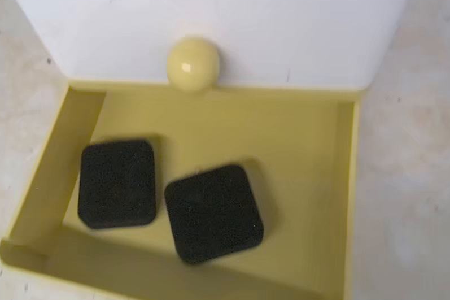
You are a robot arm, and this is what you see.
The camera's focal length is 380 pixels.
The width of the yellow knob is 1.0 inches.
